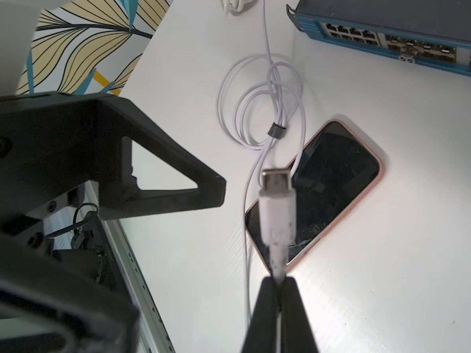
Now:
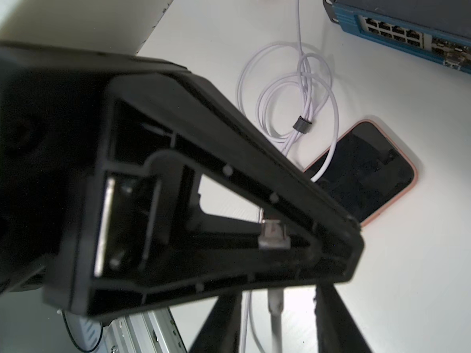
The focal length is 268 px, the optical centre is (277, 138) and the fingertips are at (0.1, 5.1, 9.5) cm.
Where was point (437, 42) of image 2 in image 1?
[391, 39]
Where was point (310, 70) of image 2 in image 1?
[280, 78]
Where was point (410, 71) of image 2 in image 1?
[372, 68]
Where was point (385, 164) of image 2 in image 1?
[352, 160]
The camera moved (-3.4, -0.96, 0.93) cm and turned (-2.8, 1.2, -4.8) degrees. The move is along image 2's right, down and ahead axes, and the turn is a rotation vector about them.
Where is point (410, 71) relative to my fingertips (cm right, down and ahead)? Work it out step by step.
Same point in image 1: (372, 68)
Lens distortion: small
Without the rotation = (372, 68) rotated by (2.8, -1.2, 4.8) degrees = (373, 62)
Shift in x = 373 − 410 = -37 px
Pixels from centre = 373 − 277 = 96 px
Depth = (focal length × move right − pixels from centre × move ahead) ÷ shift = (268 × (-3.4) − 96 × 0.93) ÷ (-37) = (-911.2 − 89.28) ÷ (-37) = -1000.48 ÷ (-37) = 27.0 cm
Right of the camera ≈ 13.5 cm
Down from the camera ≈ -6.3 cm
From the fingertips = (right, down, depth) − fingertips = (13.5, -6.3, 27.0) − (0.1, 5.1, 9.5) = (13.4, -11.4, 17.5) cm
Would closing now pinch that exact spot? no
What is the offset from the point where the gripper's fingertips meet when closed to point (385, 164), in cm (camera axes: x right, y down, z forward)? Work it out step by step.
Same point in image 1: (352, 160)
Lens distortion: small
Without the rotation = (352, 160) rotated by (2.8, -1.2, 4.8) degrees = (344, 153)
Shift in x = 344 − 385 = -41 px
Pixels from centre = 344 − 277 = 67 px
Depth = (focal length × move right − pixels from centre × move ahead) ÷ shift = (268 × (-3.4) − 67 × 0.93) ÷ (-41) = (-911.2 − 62.31) ÷ (-41) = -973.51 ÷ (-41) = 23.7 cm
Right of the camera = (x − centre x) × depth ÷ focal length = (385 − 277) × 23.7 ÷ 268 = 9.6 cm
Down from the camera = (y − centre y) × depth ÷ focal length = (164 − 138) × 23.7 ÷ 268 = 2.3 cm
From the fingertips = (right, down, depth) − fingertips = (9.6, 2.3, 23.7) − (0.1, 5.1, 9.5) = (9.5, -2.8, 14.2) cm
Would closing now pinch that exact spot? no
